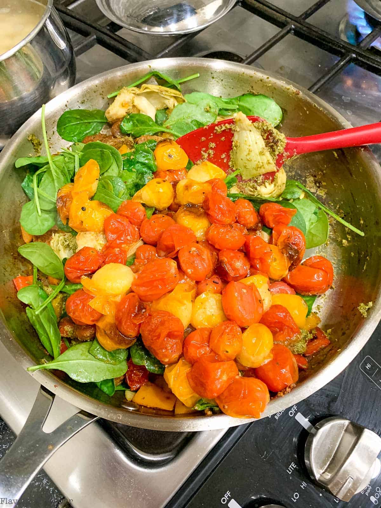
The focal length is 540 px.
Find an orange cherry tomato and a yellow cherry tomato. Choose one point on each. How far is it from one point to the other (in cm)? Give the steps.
Orange cherry tomato: at (163, 336), depth ≈ 34.6 cm
Yellow cherry tomato: at (256, 346), depth ≈ 35.2 cm
Gap in the image plane ≈ 6.1 cm
Depth gap = 35.2 - 34.6 = 0.6 cm
Total distance = √(gap in the image plane² + depth gap²) = √(6.1² + 0.6²) = 6.1 cm
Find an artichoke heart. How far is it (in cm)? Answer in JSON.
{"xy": [250, 150], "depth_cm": 45.2}
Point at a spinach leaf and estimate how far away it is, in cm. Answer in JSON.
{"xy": [83, 365], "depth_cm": 36.7}
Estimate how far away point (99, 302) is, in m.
0.371
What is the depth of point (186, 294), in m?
0.370
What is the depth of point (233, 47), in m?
0.601
